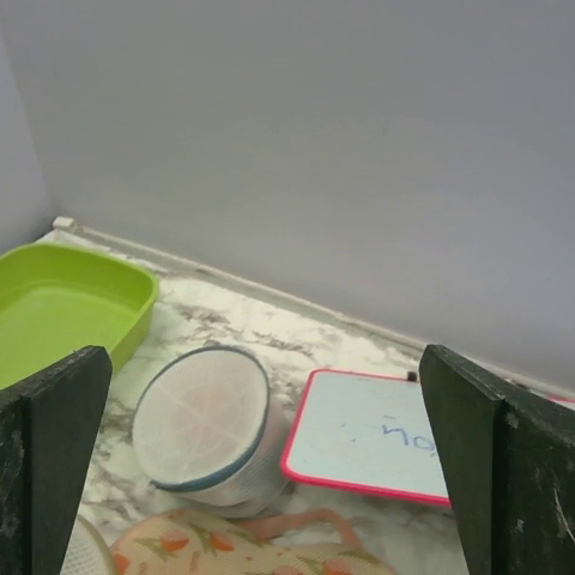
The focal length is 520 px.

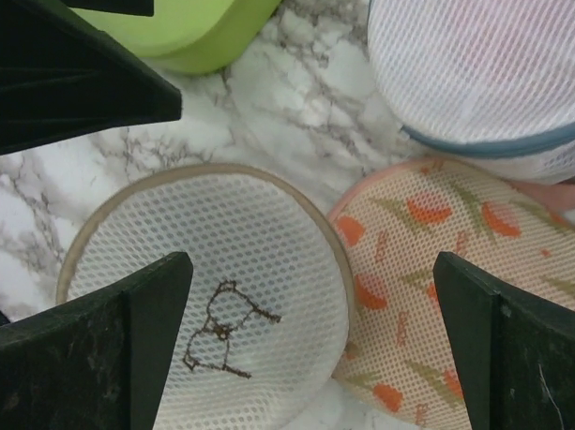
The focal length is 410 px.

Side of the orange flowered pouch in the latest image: right.
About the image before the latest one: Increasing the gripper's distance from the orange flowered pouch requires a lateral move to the right.
